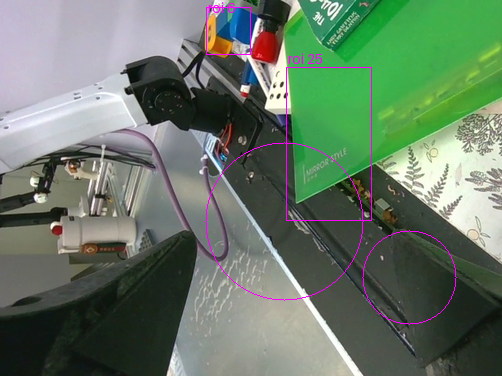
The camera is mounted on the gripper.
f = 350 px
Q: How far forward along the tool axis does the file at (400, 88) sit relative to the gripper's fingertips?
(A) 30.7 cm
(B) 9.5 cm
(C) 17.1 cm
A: (C) 17.1 cm
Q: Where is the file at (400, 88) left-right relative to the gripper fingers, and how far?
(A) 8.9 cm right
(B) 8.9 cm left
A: (A) 8.9 cm right
